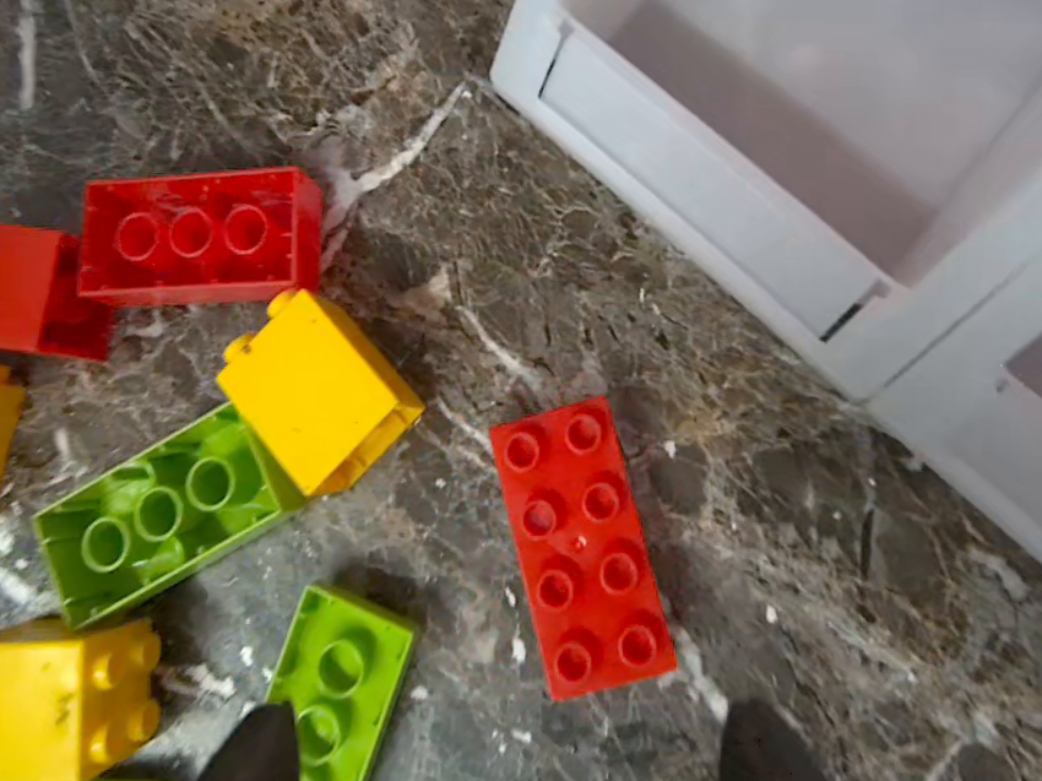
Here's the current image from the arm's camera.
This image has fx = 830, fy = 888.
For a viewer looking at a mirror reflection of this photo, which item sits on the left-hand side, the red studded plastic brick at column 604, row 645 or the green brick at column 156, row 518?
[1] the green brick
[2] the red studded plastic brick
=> [2]
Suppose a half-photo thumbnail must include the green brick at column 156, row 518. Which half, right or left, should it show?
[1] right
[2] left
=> [2]
